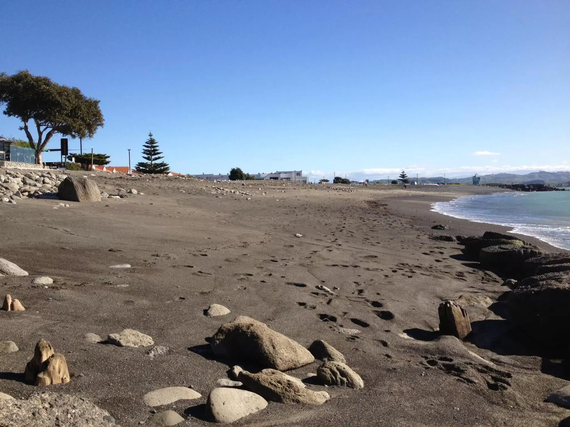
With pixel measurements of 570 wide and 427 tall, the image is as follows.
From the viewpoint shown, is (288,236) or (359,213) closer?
(288,236)

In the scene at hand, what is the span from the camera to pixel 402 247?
11.2m

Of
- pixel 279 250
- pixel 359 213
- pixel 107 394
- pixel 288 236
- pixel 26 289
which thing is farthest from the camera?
pixel 359 213

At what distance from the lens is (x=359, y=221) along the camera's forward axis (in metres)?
17.1

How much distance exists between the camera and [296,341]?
441cm

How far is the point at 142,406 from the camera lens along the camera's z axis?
273 cm

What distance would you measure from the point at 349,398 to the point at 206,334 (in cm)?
162

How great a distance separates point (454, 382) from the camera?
3.72m

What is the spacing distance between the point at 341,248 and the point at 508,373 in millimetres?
6452

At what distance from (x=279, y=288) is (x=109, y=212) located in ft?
23.1

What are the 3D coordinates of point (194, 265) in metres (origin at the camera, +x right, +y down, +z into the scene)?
(-1.49, 0.85, 7.11)

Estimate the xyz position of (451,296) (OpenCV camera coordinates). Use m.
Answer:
(2.60, 1.30, 6.77)

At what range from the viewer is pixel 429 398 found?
3365 millimetres

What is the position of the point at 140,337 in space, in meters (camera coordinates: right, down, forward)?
(-1.25, 1.08, 3.76)

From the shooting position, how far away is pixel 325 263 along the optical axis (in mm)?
8438

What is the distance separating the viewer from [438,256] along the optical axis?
1021 cm

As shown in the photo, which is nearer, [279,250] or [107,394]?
[107,394]

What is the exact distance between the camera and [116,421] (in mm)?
2525

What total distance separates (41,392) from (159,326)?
1656mm

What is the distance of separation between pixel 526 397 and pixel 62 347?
3753 mm

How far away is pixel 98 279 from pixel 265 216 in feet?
34.1

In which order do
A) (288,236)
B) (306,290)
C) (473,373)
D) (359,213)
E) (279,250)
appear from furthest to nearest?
(359,213) > (288,236) > (279,250) > (306,290) > (473,373)

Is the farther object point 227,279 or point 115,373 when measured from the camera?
point 227,279
